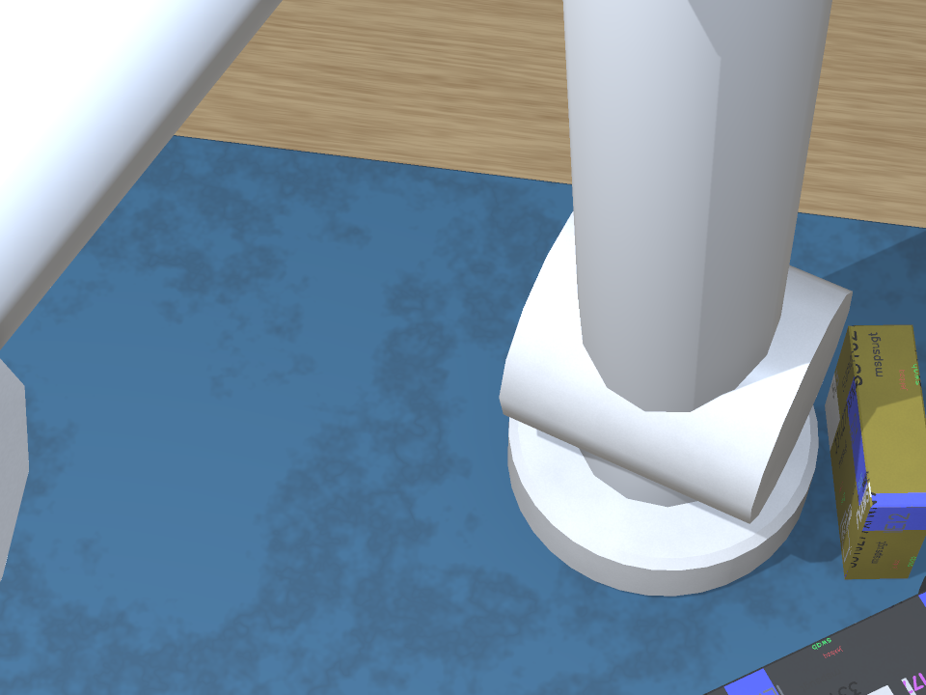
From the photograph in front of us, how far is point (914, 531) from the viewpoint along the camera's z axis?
96.0 cm

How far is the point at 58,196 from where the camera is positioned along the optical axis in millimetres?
369

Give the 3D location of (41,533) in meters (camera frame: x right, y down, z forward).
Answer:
(-0.188, 0.083, 1.013)

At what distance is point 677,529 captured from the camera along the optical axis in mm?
976

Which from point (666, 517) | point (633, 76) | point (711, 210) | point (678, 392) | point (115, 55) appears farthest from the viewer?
point (666, 517)

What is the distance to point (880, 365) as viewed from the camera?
972 millimetres

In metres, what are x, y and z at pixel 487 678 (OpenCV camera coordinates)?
(0.011, 0.143, 0.979)

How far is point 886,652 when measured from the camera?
0.67m

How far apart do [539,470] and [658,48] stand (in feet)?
1.25

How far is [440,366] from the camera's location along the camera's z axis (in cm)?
105.7

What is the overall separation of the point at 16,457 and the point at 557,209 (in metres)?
0.71

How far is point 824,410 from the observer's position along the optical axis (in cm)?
104.5

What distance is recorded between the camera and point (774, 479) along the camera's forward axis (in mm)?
953

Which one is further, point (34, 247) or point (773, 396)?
point (773, 396)

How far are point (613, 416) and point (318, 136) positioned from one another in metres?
1.32

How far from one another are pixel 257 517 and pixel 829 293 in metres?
0.28
